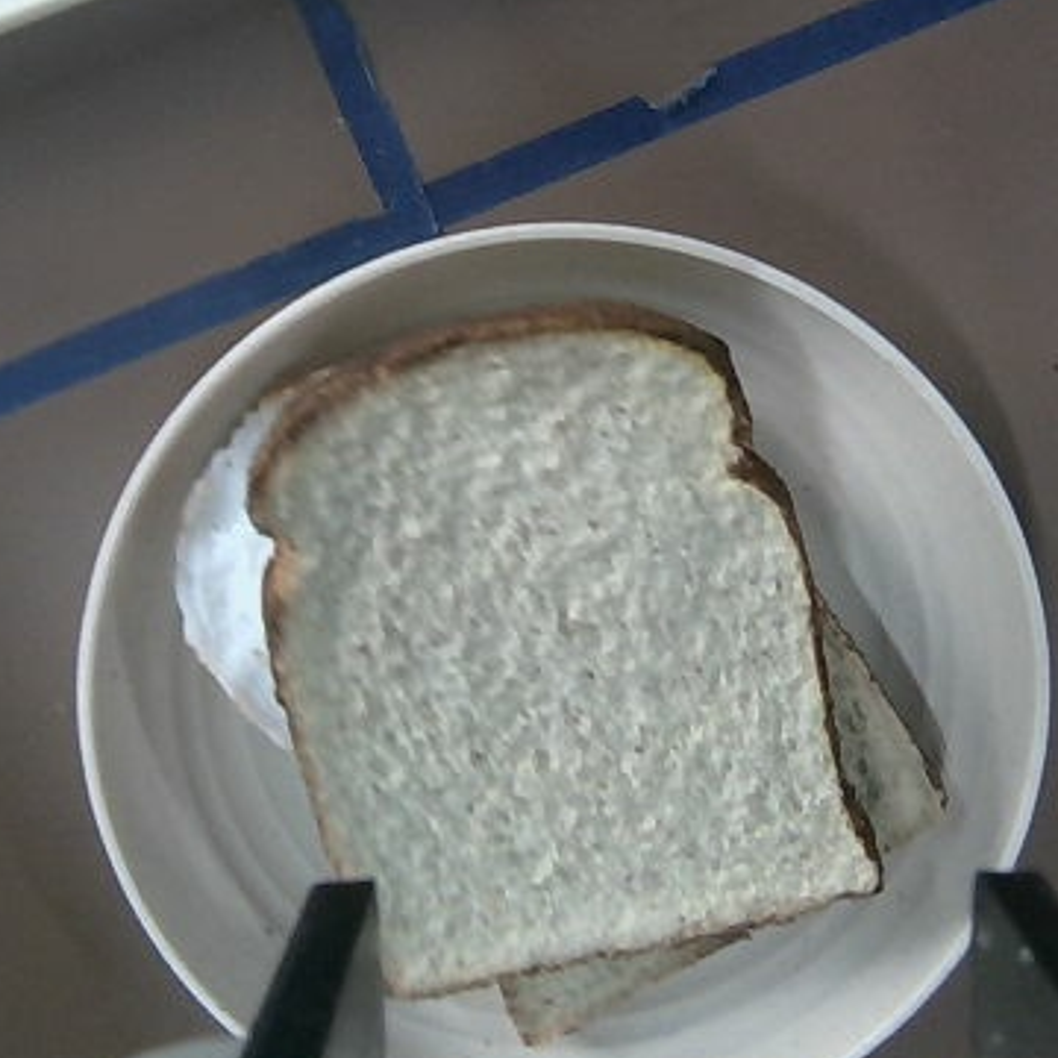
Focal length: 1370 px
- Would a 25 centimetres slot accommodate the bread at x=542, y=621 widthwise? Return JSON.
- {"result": true}
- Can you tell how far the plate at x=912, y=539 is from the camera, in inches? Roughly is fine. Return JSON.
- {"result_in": 11}
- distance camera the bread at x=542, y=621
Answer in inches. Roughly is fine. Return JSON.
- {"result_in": 10}
